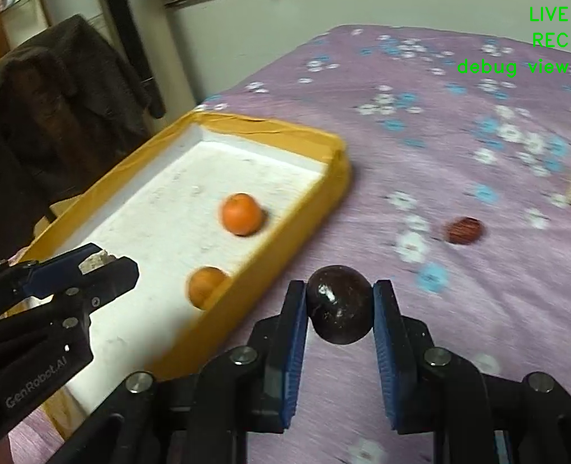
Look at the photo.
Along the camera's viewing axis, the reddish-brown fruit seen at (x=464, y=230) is 21.3 centimetres out.
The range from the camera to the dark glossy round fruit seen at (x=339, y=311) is 11.1 centimetres.
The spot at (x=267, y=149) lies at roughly 34.0 centimetres from the camera.
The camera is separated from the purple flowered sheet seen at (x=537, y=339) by 15.6 centimetres.
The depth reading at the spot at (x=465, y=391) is 5.8 centimetres.
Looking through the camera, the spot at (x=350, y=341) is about 11.5 centimetres away.
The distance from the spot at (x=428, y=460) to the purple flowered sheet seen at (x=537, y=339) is 9.5 centimetres.
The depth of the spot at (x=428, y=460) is 13.5 centimetres.
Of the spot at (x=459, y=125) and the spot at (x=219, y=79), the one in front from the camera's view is the spot at (x=459, y=125).
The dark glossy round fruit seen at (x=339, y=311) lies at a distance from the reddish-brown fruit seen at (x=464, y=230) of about 14.8 centimetres.
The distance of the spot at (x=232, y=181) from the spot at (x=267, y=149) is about 4.8 centimetres.
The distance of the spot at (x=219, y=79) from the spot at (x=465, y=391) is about 206.4 centimetres.
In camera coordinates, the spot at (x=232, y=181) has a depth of 33.0 centimetres.
